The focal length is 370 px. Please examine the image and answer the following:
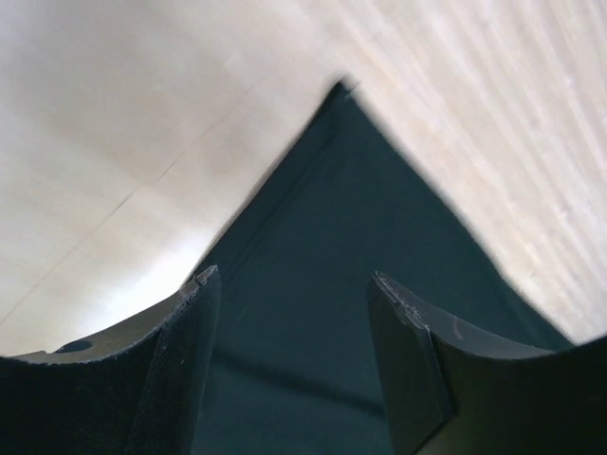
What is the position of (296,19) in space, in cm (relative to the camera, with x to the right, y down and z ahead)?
(-0.4, -11.0, 19.4)

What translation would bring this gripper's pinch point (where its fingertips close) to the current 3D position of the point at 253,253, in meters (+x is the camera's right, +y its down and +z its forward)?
(-0.027, -0.004, 0.075)

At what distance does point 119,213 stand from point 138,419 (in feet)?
0.455

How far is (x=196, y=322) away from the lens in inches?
4.38

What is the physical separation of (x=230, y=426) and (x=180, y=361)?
0.624 feet

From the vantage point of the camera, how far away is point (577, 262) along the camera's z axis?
0.375 metres

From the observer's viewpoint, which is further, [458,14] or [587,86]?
[587,86]

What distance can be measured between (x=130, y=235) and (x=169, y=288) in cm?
3.7

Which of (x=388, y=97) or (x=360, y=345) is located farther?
(x=360, y=345)

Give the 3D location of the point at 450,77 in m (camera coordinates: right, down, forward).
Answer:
(0.096, -0.101, 0.244)

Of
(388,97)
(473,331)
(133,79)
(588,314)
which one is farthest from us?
(588,314)

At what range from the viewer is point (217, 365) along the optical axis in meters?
0.237

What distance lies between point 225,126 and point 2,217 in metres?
0.111

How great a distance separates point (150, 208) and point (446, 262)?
22.1 centimetres

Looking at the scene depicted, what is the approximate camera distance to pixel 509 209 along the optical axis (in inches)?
12.13

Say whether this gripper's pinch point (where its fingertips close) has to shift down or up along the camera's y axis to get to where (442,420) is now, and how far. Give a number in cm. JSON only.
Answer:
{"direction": "down", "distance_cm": 2.0}

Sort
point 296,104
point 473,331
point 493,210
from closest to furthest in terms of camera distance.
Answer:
point 473,331 < point 296,104 < point 493,210

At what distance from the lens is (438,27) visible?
0.230 metres

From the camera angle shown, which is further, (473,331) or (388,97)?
(388,97)

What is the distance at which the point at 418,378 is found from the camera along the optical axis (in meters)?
0.087

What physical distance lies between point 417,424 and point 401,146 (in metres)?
0.191

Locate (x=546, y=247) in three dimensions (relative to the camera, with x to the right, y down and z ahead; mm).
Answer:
(227, 17, 345)

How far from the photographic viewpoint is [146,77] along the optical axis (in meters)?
0.175

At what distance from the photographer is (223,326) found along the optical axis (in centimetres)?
23.1

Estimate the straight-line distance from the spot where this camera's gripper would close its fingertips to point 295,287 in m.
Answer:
0.097

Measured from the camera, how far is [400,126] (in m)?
0.240

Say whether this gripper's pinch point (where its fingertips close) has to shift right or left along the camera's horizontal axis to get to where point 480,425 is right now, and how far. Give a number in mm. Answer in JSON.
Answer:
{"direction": "right", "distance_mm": 33}
